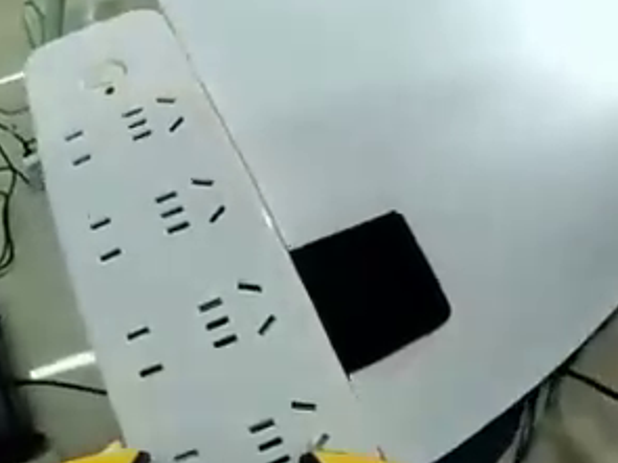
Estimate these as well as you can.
Query: please estimate depth for the white table at (464,59)
Report lengths in millimeters.
Result: 250 mm
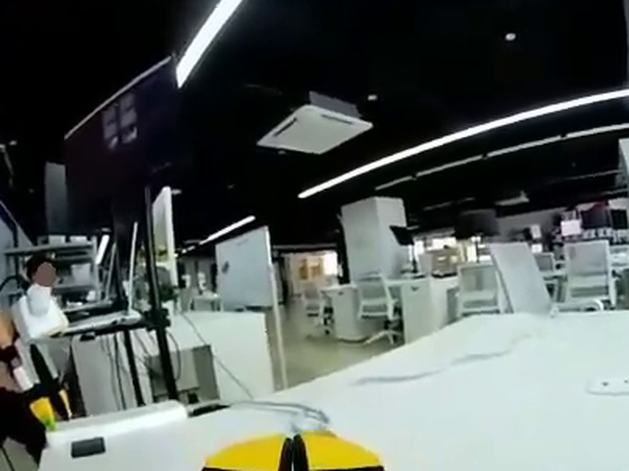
Query: please estimate depth for the point at (67,276)
Report lengths in millimeters.
Result: 3624 mm
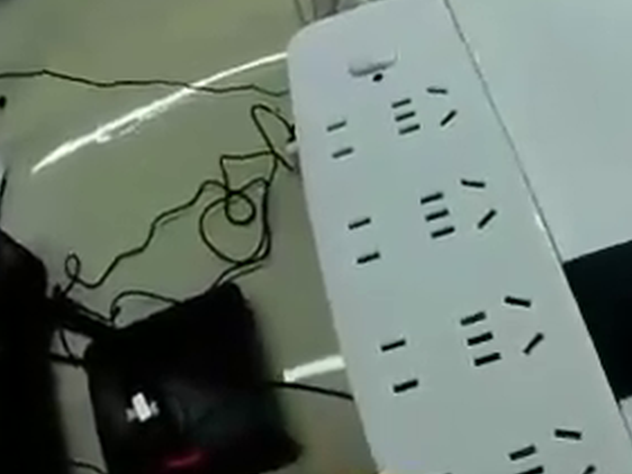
Query: please estimate depth for the black box at (172,407)
Report lengths in millimeters.
Result: 879 mm
